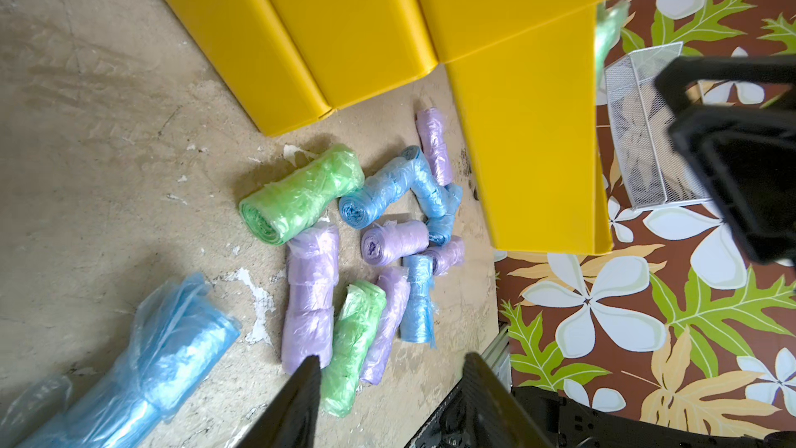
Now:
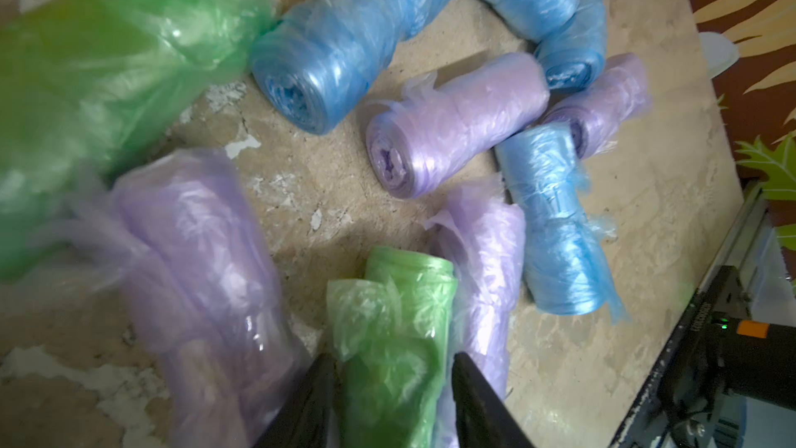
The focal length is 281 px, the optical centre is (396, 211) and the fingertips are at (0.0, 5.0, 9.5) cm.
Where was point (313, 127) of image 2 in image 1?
[355, 225]
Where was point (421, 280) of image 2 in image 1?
[376, 296]
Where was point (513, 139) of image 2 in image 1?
[412, 256]
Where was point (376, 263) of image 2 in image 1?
[359, 285]
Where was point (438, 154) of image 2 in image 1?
[392, 252]
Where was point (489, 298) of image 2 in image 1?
[393, 315]
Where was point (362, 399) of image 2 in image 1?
[345, 337]
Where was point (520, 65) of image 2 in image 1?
[422, 227]
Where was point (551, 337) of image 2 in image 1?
[402, 360]
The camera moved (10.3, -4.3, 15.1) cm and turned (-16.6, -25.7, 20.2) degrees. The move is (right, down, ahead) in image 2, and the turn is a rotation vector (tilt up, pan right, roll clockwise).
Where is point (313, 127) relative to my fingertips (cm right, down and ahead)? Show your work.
In image 1: (355, 225)
Lens distortion: small
Without the rotation = (355, 225) rotated by (16.6, 25.7, -20.2) degrees = (475, 132)
Disparity in x = 475 − 313 = 162 px
Pixels from centre = 475 − 396 = 79 px
Depth = (focal length × move right − pixels from centre × move ahead) ÷ disparity = (281 × 10.3 − 79 × 15.1) ÷ 162 = (2894.3 − 1192.9) ÷ 162 = 1701.4 ÷ 162 = 10.5 cm
Right of the camera ≈ -3.1 cm
Down from the camera ≈ -2.9 cm
From the fingertips = (right, down, depth) − fingertips = (-3.1, -2.9, 10.5) − (0.0, 5.0, 9.5) = (-3.1, -7.9, 1.0) cm
Would closing now pinch that exact spot? no
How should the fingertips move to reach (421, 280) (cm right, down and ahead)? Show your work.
In image 1: (376, 296)
Lens distortion: small
Without the rotation = (376, 296) rotated by (16.6, 25.7, -20.2) degrees = (522, 195)
Disparity in x = 522 − 421 = 101 px
Pixels from centre = 522 − 396 = 126 px
Depth = (focal length × move right − pixels from centre × move ahead) ÷ disparity = (281 × 10.3 − 126 × 15.1) ÷ 101 = (2894.3 − 1902.6) ÷ 101 = 991.7 ÷ 101 = 9.8 cm
Right of the camera = (x − centre x) × depth ÷ focal length = (421 − 396) × 9.8 ÷ 281 = 0.9 cm
Down from the camera = (y − centre y) × depth ÷ focal length = (280 − 211) × 9.8 ÷ 281 = 2.4 cm
From the fingertips = (right, down, depth) − fingertips = (0.9, 2.4, 9.8) − (0.0, 5.0, 9.5) = (0.9, -2.6, 0.3) cm
Would closing now pinch that exact spot? no
